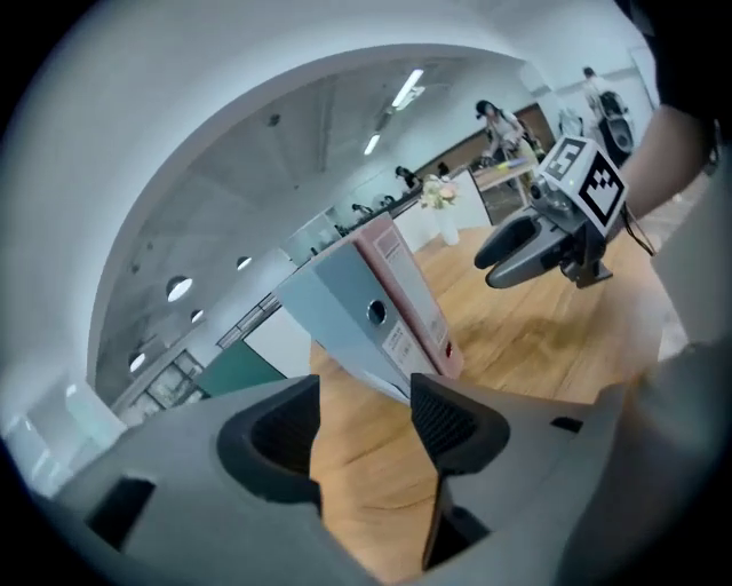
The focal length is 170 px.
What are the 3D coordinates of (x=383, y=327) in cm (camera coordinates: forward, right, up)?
(19.0, 2.1, -4.1)

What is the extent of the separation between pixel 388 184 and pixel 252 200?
4640mm

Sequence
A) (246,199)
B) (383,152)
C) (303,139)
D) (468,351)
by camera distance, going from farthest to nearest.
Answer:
(383,152) → (246,199) → (303,139) → (468,351)

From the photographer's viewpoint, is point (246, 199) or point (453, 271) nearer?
point (453, 271)

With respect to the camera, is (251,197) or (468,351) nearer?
(468,351)

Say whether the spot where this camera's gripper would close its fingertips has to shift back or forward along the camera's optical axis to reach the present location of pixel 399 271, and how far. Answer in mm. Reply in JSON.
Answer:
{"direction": "forward", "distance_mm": 93}

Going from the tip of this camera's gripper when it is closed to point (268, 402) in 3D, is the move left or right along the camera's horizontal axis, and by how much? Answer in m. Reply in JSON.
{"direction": "left", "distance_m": 0.045}

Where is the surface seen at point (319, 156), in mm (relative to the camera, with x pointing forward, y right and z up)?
(4219, -1339, 3970)

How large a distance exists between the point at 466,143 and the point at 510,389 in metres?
5.621

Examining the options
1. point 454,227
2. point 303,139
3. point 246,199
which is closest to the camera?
point 454,227

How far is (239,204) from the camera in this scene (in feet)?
12.140

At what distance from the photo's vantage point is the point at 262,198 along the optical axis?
4320 millimetres

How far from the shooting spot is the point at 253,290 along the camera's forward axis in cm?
547.3

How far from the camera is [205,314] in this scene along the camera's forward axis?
5057 mm

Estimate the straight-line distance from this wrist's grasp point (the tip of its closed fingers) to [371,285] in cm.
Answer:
9.2

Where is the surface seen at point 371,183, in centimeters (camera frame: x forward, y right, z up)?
(565.0, 21.1, 389.6)

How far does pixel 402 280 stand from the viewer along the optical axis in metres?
0.204

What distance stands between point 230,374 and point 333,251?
4.103ft

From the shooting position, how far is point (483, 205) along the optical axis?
3.345 ft

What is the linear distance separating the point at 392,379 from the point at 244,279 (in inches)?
262.31

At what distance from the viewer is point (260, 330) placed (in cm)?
86.4

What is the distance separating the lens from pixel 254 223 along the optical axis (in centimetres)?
496.1

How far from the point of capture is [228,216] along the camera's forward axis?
3741 mm

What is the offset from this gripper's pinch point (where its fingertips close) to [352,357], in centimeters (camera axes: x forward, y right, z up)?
(15.8, -2.8, -5.4)

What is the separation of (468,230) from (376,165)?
6.377 metres

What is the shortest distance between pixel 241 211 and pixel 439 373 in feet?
19.065

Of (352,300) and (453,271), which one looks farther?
(453,271)
